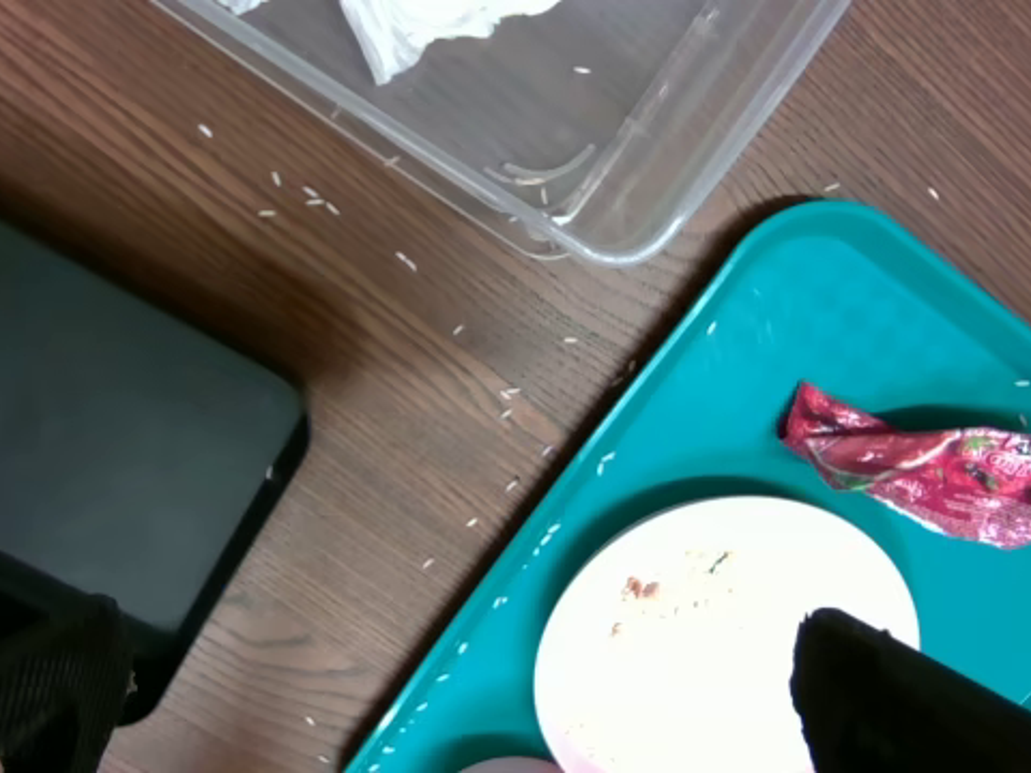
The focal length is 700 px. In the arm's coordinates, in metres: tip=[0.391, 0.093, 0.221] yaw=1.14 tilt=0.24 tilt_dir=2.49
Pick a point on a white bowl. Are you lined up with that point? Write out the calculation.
White bowl: at (664, 655)
Going straight down, the gripper lands at: (435, 351)
Gap right in the picture ≈ 0.114 m
Gap up in the picture ≈ -0.151 m
Picture right, in the arm's axes = (cos(yaw), sin(yaw)) = (cos(1.14), sin(1.14)) = (0.418, 0.909)
Picture up, in the arm's axes = (-sin(yaw), cos(yaw)) = (-0.909, 0.418)
Move = gap right · picture right + gap up · picture up = 0.114 · (0.418, 0.909) + (-0.151) · (-0.909, 0.418) = (0.185, 0.041) m
New position = tip + move = (0.391, 0.093) + (0.185, 0.041) = (0.576, 0.134) m
Distance to move = √(0.185² + 0.041²) = 0.189 m
Lined up (within 0.02 m)? 0.189 ≥ 0.02, so no
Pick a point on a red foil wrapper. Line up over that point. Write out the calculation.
Red foil wrapper: at (999, 486)
Going straight down, the gripper lands at: (435, 351)
Gap right in the picture ≈ 0.246 m
Gap up in the picture ≈ -0.052 m
Picture right, in the arm's axes = (cos(yaw), sin(yaw)) = (cos(1.14), sin(1.14)) = (0.418, 0.909)
Picture up, in the arm's axes = (-sin(yaw), cos(yaw)) = (-0.909, 0.418)
Move = gap right · picture right + gap up · picture up = 0.246 · (0.418, 0.909) + (-0.052) · (-0.909, 0.418) = (0.150, 0.202) m
New position = tip + move = (0.391, 0.093) + (0.150, 0.202) = (0.541, 0.295) m
Distance to move = √(0.150² + 0.202²) = 0.252 m
Lined up before moving (within 0.02 m)? 0.252 ≥ 0.02, so no
